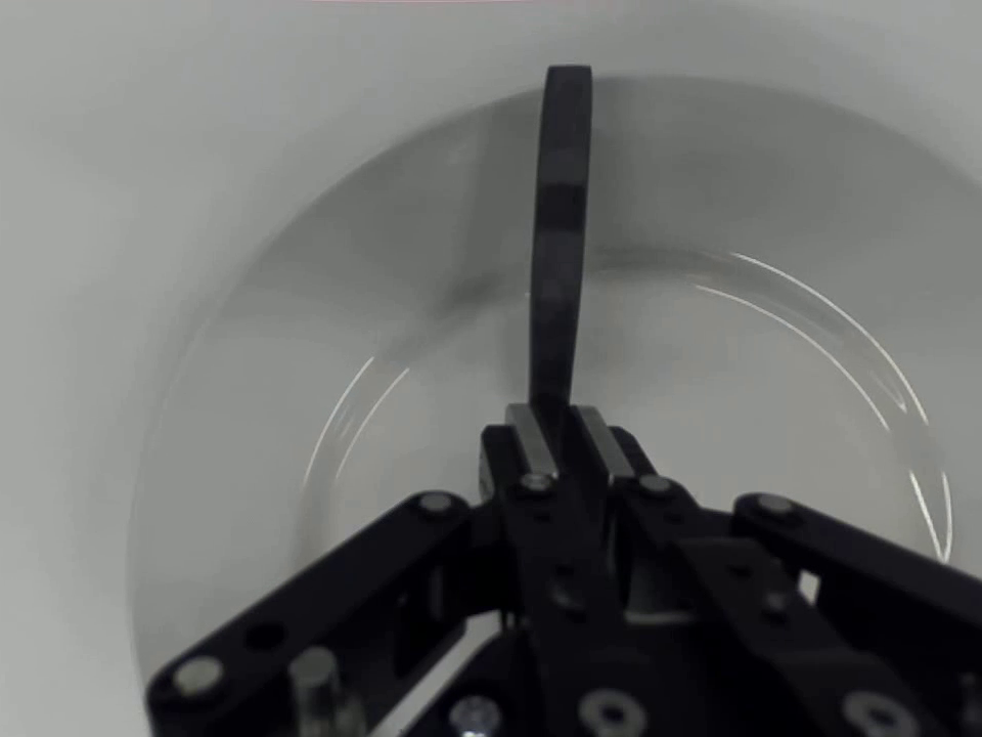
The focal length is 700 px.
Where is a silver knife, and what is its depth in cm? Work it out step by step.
Pixel: (561, 235)
Endpoints: (532, 244), (584, 247)
Size in pixels = sqrt((584 - 532)**2 + (247 - 244)**2) = 52 px
True size ~ 1.2 cm
Depth = focal length * true size / size in pixels = 700 * 1.2 / 52 = 16.2 cm
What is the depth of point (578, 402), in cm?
18.8
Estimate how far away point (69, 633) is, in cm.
20.2
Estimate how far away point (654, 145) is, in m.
0.18
